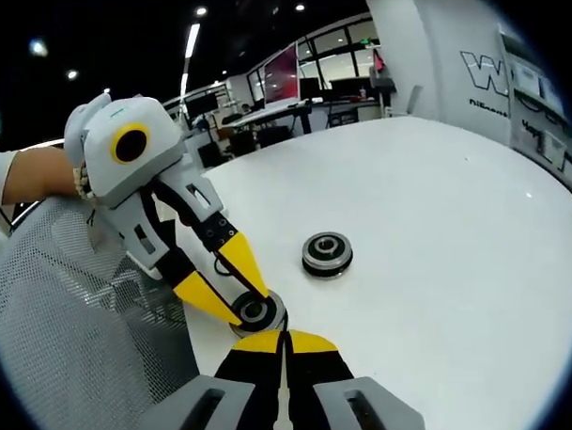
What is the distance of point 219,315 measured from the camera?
111 mm

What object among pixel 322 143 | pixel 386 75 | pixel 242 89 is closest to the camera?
pixel 322 143

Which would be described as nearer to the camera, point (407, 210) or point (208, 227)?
point (208, 227)

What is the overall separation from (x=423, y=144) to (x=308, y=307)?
441mm

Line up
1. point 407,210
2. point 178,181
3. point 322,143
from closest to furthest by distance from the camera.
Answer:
point 178,181 → point 407,210 → point 322,143

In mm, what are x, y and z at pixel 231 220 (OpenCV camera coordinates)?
(-73, 7, 262)

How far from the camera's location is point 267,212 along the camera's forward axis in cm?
25.8

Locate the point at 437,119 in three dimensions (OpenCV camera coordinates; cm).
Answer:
(131.9, -87.8, 122.7)

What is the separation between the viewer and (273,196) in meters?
0.29

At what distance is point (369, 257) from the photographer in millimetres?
161

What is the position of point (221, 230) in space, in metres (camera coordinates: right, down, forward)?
(-0.045, 0.011, 0.133)

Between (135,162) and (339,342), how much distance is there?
18.2 cm

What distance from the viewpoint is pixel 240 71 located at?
377.0 centimetres

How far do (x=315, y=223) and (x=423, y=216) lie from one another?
124 millimetres

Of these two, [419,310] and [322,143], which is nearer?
[419,310]

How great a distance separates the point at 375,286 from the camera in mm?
137

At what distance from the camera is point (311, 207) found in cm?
24.4

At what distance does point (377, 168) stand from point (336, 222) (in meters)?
0.15

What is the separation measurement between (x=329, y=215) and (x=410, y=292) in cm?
12.4

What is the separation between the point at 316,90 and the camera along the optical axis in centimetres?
219.5

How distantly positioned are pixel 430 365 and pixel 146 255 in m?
0.20

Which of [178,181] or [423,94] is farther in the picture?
[423,94]

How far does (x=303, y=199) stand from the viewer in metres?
0.26
